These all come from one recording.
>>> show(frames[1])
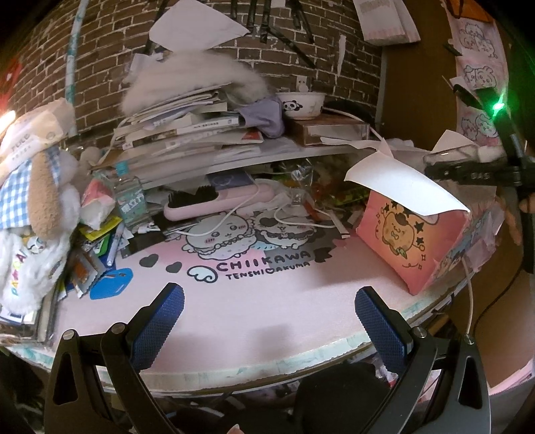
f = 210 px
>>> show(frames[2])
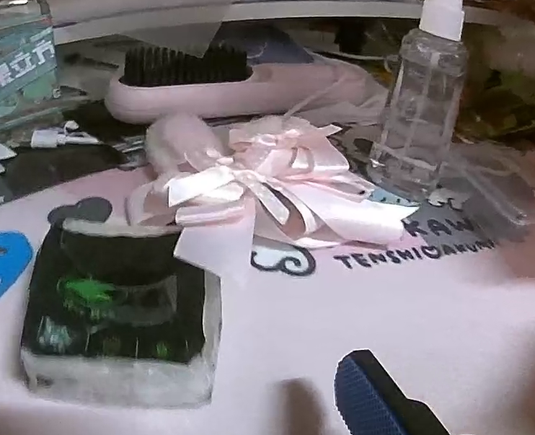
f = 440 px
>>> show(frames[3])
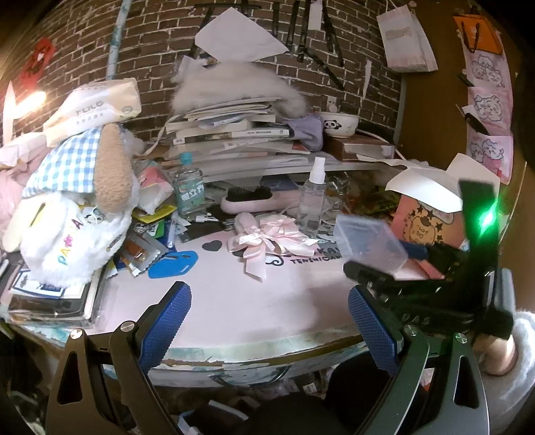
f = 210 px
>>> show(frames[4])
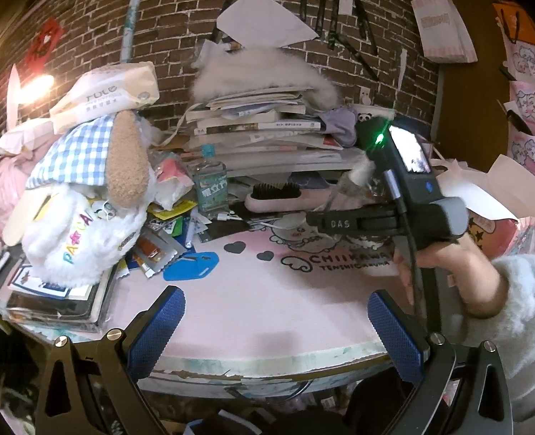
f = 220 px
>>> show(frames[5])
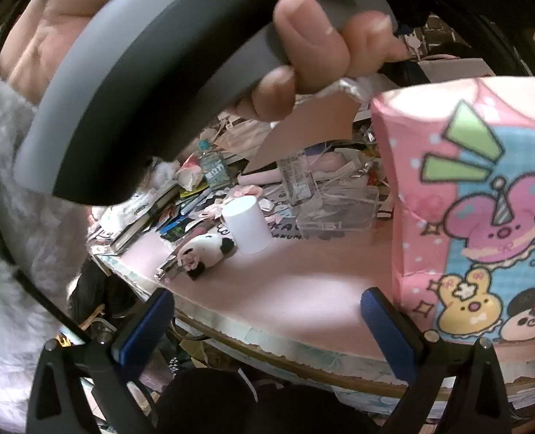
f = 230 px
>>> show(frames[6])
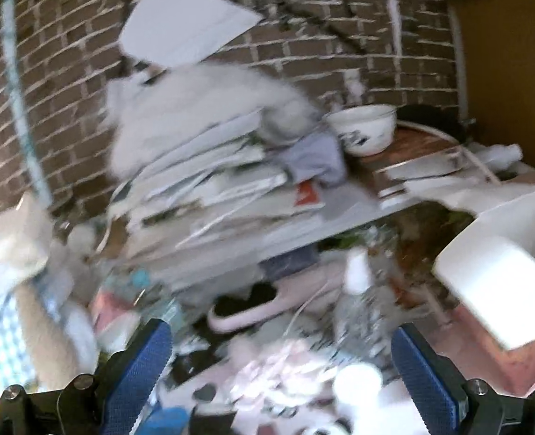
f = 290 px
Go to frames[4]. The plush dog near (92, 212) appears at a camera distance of 173 mm.
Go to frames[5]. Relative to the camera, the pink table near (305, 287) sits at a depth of 177 mm.
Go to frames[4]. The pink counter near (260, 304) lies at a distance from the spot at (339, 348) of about 91 mm.
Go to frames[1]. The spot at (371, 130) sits 391 mm from the camera.
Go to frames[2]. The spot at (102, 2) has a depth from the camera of 262 mm.
